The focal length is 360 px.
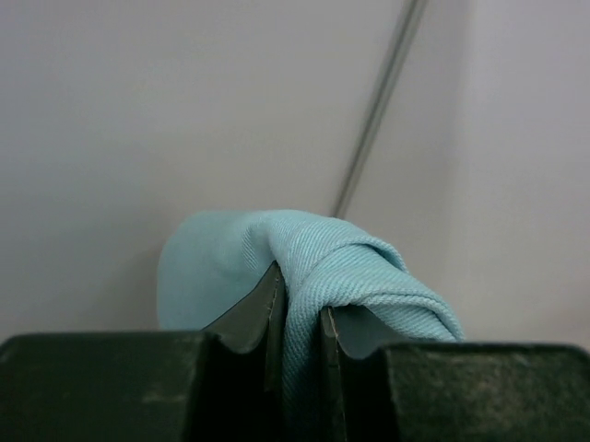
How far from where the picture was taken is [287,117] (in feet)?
1.652

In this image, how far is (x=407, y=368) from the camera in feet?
0.105

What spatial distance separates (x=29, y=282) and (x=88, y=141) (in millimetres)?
137

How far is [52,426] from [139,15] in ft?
1.079

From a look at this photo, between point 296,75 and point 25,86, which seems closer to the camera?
point 25,86

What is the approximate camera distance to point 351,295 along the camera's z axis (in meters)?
0.093

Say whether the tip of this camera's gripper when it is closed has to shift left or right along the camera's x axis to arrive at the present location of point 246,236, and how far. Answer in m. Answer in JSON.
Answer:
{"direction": "left", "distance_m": 0.024}

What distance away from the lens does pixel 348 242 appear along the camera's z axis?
0.377 feet

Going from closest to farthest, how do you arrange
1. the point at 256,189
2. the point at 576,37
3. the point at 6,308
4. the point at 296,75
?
the point at 6,308 < the point at 296,75 < the point at 256,189 < the point at 576,37

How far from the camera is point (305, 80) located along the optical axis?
0.494m

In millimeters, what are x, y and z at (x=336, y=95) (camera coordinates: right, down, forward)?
(60, -209, 593)

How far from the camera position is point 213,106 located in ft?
1.241

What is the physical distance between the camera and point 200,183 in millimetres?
423

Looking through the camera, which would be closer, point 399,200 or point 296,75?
point 296,75

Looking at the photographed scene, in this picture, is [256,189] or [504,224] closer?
[256,189]

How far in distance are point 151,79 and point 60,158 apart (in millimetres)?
100

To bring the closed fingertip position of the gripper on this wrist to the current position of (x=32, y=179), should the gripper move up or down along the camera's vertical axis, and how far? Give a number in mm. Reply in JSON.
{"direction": "up", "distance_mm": 52}

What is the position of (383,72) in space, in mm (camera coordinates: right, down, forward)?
(168, -302, 724)

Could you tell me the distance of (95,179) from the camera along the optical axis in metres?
0.316

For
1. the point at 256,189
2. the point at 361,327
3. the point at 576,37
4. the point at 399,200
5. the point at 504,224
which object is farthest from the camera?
the point at 399,200

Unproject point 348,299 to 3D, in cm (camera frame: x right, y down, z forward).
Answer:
(1.3, 2.0, 9.4)

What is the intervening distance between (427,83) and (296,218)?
70.1 centimetres

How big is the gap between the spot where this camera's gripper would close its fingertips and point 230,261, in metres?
0.041

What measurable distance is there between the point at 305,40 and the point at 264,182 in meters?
0.204

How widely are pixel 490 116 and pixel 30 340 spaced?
0.789 metres

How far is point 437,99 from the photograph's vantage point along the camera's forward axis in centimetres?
72.3

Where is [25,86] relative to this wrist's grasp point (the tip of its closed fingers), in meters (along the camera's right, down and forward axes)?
(-0.190, -0.113, 0.097)
